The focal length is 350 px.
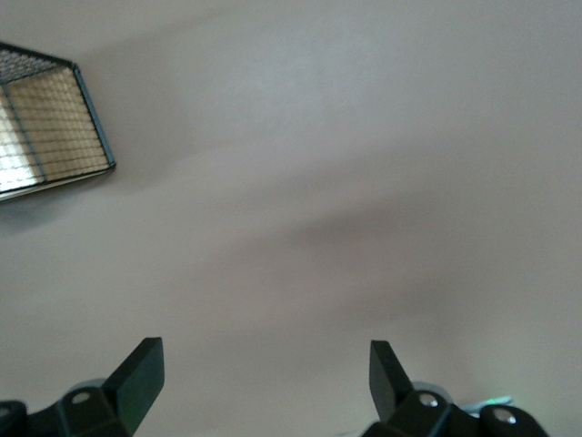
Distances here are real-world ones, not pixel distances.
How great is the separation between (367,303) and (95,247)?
1.516ft

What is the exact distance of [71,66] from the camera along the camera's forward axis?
19.34 inches

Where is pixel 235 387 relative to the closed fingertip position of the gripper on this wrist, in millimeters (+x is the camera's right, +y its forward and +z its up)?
(-96, 476, -246)

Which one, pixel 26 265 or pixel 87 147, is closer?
pixel 87 147

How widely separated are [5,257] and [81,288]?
13.8 cm

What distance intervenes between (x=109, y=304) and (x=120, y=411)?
0.568m

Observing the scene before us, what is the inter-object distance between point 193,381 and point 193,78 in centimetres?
51.8

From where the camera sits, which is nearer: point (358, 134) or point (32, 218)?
point (358, 134)

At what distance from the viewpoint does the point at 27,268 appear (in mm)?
600

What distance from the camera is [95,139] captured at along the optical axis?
0.517 meters

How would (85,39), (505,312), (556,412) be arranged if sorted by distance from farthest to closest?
(556,412) → (505,312) → (85,39)

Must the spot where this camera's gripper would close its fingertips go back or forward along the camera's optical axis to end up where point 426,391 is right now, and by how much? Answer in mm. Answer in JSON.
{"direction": "back", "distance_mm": 55}

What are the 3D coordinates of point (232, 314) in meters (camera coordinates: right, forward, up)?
(-0.104, 0.600, -0.161)

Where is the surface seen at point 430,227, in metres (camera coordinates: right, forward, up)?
(0.211, 0.539, -0.011)

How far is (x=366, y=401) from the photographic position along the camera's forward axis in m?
0.632

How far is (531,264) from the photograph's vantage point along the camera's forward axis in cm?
54.6

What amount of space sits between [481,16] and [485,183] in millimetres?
224

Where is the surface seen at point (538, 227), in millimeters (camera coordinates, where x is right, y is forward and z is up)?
(373, 529, -11)

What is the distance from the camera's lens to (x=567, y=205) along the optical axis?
1.701ft

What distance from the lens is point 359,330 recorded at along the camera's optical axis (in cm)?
59.4

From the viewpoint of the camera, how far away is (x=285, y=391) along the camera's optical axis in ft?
2.083

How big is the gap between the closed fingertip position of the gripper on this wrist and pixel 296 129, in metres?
0.398

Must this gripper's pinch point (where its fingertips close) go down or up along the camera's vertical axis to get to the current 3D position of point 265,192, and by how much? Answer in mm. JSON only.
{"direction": "up", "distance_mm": 102}

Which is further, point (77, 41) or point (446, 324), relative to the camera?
point (446, 324)

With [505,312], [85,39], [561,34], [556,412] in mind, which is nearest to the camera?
[561,34]

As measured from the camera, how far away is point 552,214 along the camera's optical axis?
523 millimetres

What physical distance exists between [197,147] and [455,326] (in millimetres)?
505
